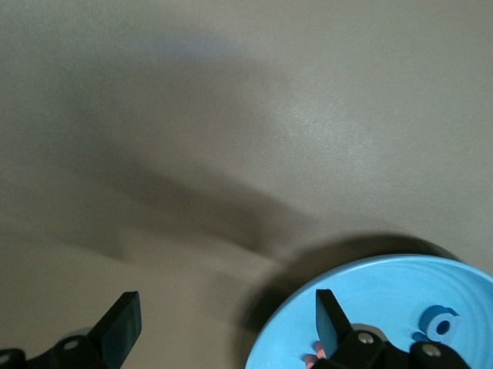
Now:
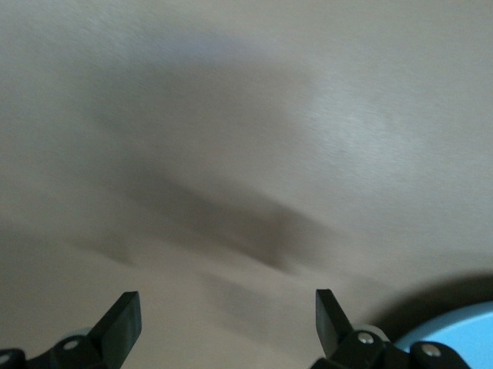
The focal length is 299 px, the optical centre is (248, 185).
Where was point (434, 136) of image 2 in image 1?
[310, 104]
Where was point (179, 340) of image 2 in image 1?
[77, 311]
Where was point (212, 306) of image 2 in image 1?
[109, 274]
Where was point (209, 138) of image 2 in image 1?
[92, 103]
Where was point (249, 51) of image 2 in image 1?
[125, 14]
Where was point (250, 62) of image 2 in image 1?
[127, 26]
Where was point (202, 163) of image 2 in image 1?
[86, 129]
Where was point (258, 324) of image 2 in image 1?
[156, 291]
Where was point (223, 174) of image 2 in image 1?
[108, 140]
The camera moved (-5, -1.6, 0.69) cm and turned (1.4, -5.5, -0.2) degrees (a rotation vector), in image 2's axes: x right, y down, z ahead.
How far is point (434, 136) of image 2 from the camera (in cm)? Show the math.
In image 1: (310, 104)
Lens distortion: small
Without the rotation = (310, 104) rotated by (-1.4, 5.5, 0.2) degrees = (340, 110)
Parallax in x = 340 − 434 = -94 px
Pixels from centre = 340 − 248 = 92 px
Depth = (focal length × move right − pixels from centre × move ahead) / parallax = (299 × (-5) − 92 × 0.69) / (-94) = (-1495 − 63.48) / (-94) = -1558.48 / (-94) = 16.6 cm
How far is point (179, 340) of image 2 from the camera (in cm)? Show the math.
In image 1: (77, 311)
Lens distortion: small
Without the rotation = (77, 311) rotated by (-1.4, 5.5, 0.2) degrees = (111, 313)
Parallax in x = 111 − 179 = -68 px
Pixels from centre = 111 − 248 = -137 px
Depth = (focal length × move right − pixels from centre × move ahead) / parallax = (299 × (-5) − (-137) × 0.69) / (-68) = (-1495 − (-94.53)) / (-68) = -1400.47 / (-68) = 20.6 cm
